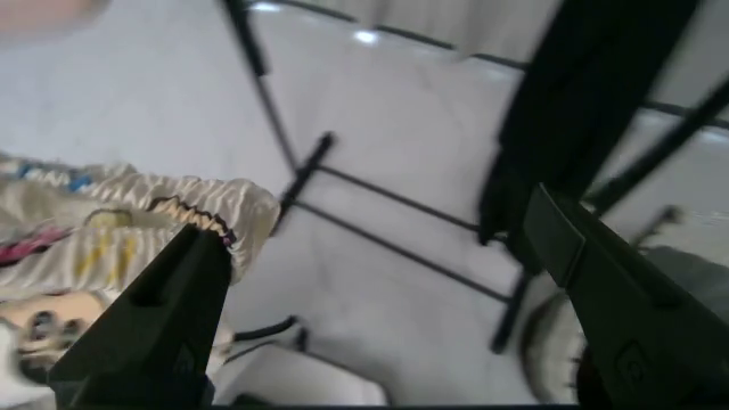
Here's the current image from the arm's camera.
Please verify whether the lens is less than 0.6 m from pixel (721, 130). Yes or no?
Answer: no
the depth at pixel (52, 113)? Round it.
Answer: In this image, the depth of pixel (52, 113) is roughly 1.3 m.
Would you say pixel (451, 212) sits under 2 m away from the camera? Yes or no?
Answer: yes
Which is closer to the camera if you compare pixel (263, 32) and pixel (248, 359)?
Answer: Of pixel (263, 32) and pixel (248, 359), the camera is closer to pixel (248, 359).
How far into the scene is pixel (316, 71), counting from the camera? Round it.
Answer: The z-distance from the camera to pixel (316, 71) is 1.4 m.
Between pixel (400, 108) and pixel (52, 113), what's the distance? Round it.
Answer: Straight-line distance, pixel (400, 108) to pixel (52, 113): 1.3 m.
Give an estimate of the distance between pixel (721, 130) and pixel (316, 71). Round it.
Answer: The straight-line distance between pixel (721, 130) and pixel (316, 71) is 1.4 m.
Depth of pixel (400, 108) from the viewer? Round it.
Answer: Along the camera's viewing axis, pixel (400, 108) is 1.3 m out.
